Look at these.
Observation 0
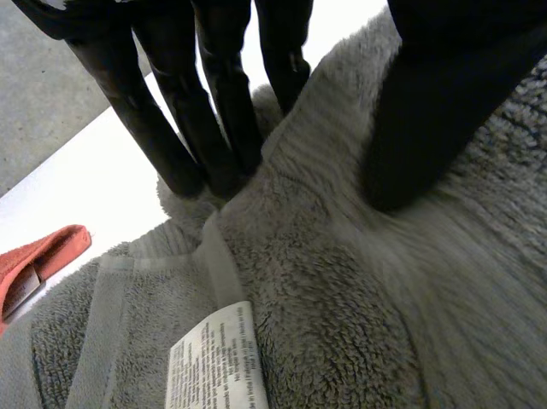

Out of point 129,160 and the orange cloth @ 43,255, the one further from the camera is point 129,160.
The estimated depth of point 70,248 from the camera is 26 cm.
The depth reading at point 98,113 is 52 cm.
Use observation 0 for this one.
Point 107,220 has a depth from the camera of 28 cm.
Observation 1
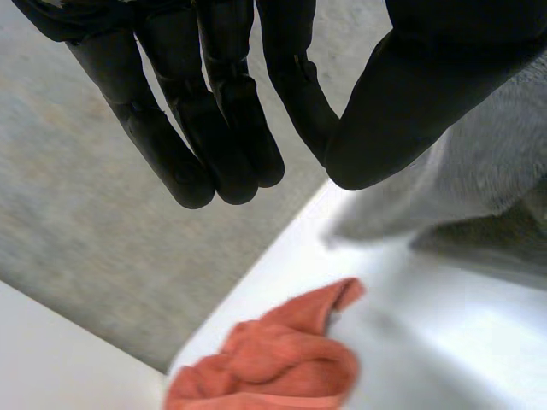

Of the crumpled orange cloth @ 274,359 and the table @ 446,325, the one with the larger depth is the crumpled orange cloth.
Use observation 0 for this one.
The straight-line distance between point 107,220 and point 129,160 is 9 cm.
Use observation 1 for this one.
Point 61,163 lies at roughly 55 cm from the camera.
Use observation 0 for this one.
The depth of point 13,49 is 43 cm.
